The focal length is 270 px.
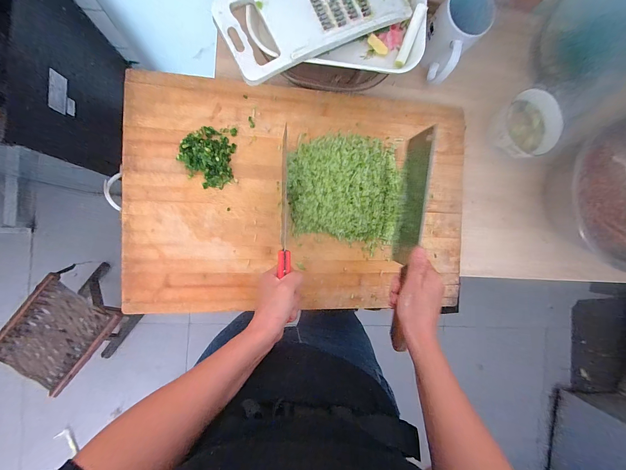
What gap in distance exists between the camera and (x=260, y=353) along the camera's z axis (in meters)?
0.326

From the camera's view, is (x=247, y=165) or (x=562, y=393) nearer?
(x=247, y=165)

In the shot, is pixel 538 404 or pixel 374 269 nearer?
pixel 374 269

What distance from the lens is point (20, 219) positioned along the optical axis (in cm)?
105.6

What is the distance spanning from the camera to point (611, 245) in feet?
1.728

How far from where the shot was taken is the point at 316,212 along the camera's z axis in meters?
0.436

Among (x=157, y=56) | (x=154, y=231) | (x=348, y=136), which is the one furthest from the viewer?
(x=157, y=56)

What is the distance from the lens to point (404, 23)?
1.330ft

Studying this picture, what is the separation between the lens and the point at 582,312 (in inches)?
56.51

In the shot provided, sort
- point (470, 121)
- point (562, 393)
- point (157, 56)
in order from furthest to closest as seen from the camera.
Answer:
point (562, 393)
point (157, 56)
point (470, 121)

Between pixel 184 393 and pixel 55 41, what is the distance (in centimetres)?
67.5

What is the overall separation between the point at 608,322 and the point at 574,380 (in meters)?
0.355

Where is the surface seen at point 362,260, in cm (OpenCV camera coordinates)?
(8.6, 4.5, 47.1)

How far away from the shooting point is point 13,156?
3.094 feet

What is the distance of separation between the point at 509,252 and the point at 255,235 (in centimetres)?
50.7

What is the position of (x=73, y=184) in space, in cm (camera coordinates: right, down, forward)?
(-92.8, -19.5, 104.6)

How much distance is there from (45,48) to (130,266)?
447mm

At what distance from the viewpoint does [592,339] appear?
4.669 ft

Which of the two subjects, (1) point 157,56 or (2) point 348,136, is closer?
(2) point 348,136

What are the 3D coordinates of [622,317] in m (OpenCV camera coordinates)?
(1.548, 0.410, 1.350)

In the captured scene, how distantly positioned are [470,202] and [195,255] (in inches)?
20.55

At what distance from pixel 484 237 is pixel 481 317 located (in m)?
1.246

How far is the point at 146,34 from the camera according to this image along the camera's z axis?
2.031ft
